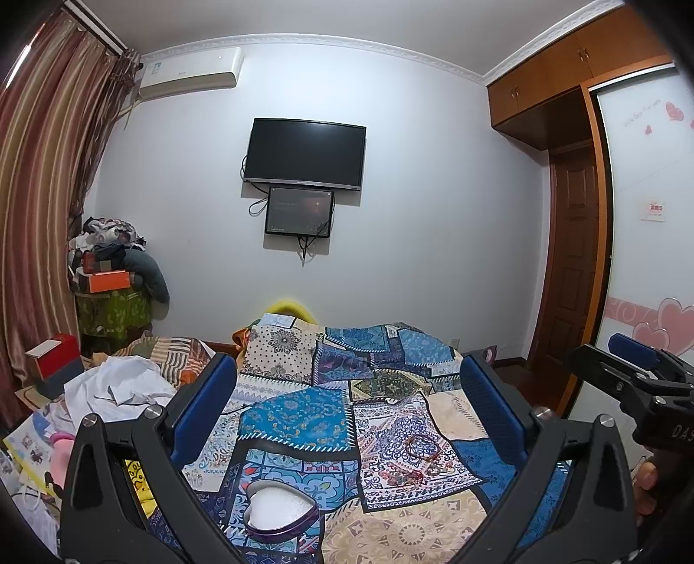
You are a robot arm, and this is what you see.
In this photo, of pixel (266,246) and pixel (296,335), the more distant one is pixel (266,246).
In this photo, of pixel (435,354) and pixel (455,221), the more distant one is pixel (455,221).
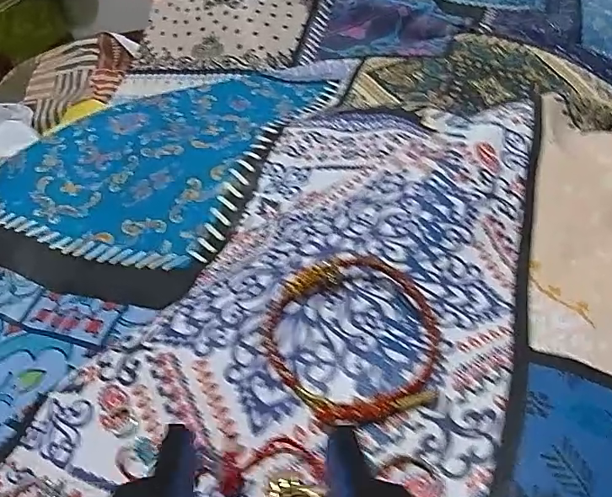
In this photo, of pixel (340,240) and pixel (279,221), the more distant one is pixel (279,221).
In this photo, of pixel (98,61) and pixel (544,69), the more distant one is pixel (98,61).
